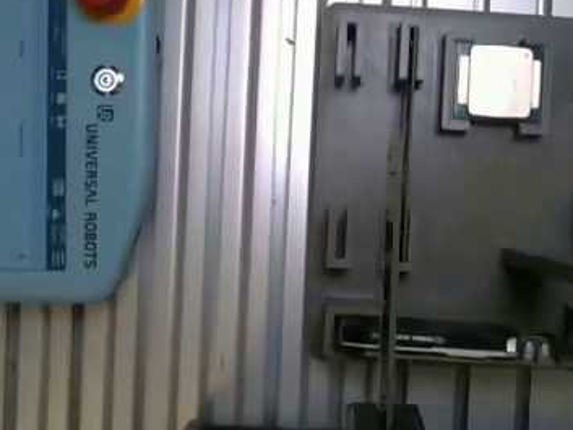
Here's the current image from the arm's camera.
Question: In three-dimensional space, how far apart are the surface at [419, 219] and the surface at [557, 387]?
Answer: About 5.5 inches.

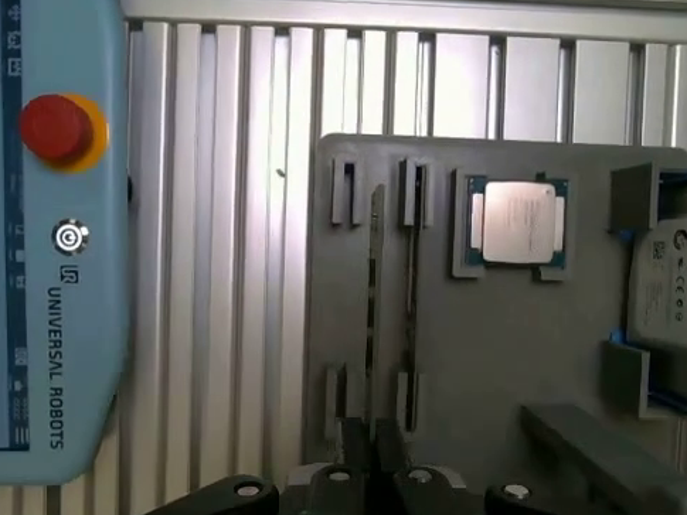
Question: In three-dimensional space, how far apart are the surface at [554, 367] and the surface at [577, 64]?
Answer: About 6.7 inches.

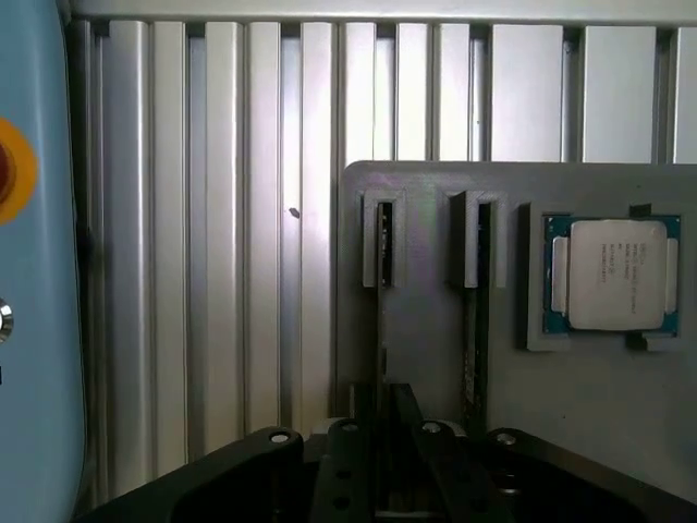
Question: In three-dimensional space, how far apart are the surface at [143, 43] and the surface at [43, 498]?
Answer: About 7.0 inches.

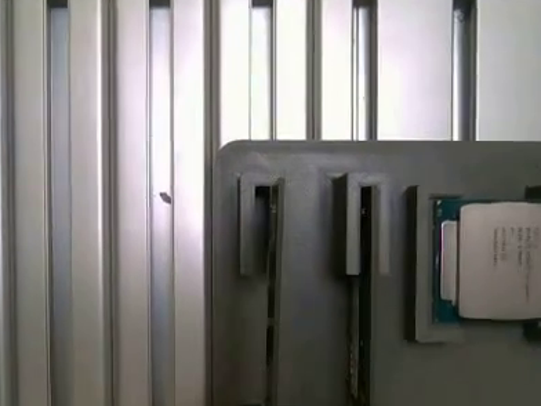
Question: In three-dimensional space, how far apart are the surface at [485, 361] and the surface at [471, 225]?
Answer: About 2.2 inches.

